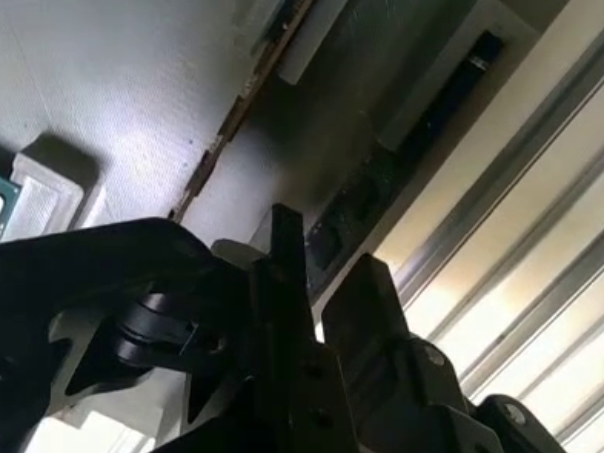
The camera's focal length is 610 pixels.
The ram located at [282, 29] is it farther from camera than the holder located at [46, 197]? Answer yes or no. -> No
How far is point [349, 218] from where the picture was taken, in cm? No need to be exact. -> Around 17 cm.
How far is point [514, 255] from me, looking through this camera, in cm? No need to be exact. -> Roughly 17 cm.
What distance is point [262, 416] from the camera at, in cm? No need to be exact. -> 8 cm, roughly.
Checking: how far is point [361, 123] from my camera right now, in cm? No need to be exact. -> 15 cm.
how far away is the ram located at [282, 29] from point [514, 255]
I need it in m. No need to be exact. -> Around 0.09 m, point to point.
